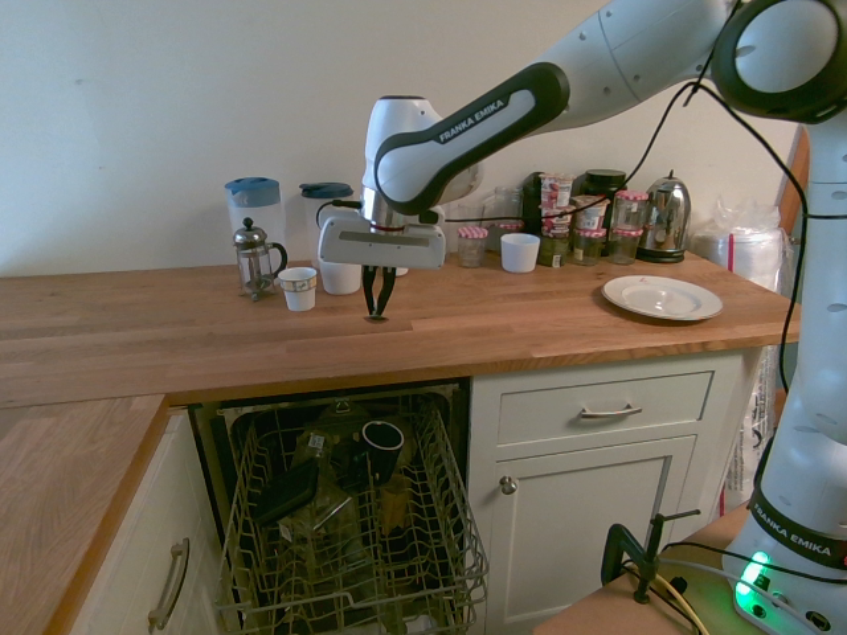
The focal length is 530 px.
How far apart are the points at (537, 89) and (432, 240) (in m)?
0.318
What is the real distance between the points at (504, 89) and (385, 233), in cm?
29.8
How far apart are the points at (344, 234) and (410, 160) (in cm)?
21.9
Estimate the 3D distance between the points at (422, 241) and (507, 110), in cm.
29.5
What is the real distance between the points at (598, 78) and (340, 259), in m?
0.443
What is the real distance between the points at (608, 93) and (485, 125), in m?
0.134
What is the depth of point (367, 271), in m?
0.850
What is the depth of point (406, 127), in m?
0.724
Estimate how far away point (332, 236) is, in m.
0.805
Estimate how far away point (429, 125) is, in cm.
72.0
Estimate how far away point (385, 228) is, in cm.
80.2
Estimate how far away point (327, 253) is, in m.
0.817
